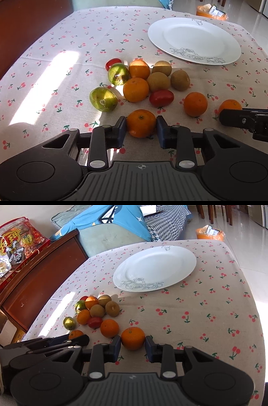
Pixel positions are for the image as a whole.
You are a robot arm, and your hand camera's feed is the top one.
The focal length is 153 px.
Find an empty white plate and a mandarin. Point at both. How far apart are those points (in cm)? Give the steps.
Empty white plate: at (194, 40), depth ≈ 30.8 cm
Mandarin: at (141, 122), depth ≈ 14.9 cm
Difference across the image ≈ 17.4 cm
Depth difference = 30.8 − 14.9 = 15.9 cm
Distance = √(difference across the image² + depth difference²) = √(17.4² + 15.9²) = 23.6 cm
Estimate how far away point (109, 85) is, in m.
0.214
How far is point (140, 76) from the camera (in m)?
0.208
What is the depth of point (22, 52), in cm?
27.2
